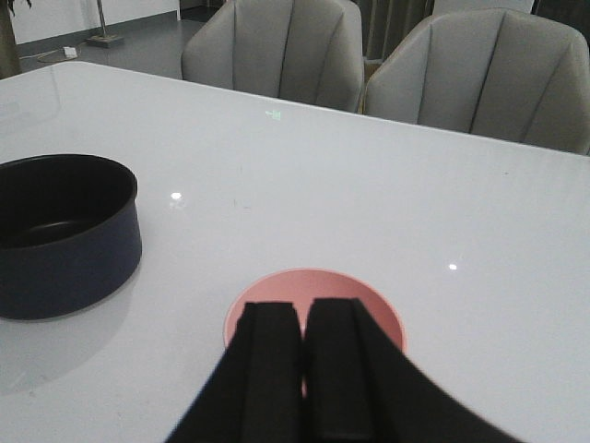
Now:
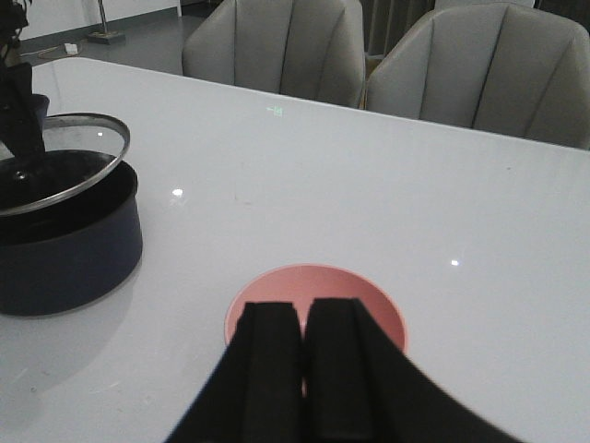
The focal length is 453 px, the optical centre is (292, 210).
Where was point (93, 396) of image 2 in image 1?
[92, 400]
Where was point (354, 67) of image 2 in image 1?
[353, 72]
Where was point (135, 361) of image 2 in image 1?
[134, 365]
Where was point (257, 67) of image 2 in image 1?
[256, 72]
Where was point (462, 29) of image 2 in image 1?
[460, 35]
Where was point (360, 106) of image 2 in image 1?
[359, 111]
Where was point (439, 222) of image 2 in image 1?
[437, 227]
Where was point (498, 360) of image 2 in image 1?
[496, 364]
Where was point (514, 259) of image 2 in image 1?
[512, 264]
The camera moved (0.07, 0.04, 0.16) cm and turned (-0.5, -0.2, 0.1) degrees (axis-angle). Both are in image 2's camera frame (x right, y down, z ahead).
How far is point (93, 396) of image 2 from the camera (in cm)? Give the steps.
Same point in image 1: (92, 400)
Lens distortion: small
Corrected for the turn = (92, 400) rotated by (0.5, 0.2, -0.1) degrees = (95, 395)
Parallax in x = 95 - 93 = 2 px, too small to triangulate
Depth: about 34.5 cm
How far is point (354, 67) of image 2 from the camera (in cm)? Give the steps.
Same point in image 1: (353, 72)
Lens distortion: small
Corrected for the turn = (353, 72) rotated by (0.5, 0.2, -0.1) degrees = (355, 67)
Parallax in x = 355 - 354 = 1 px, too small to triangulate
Depth: about 104.1 cm
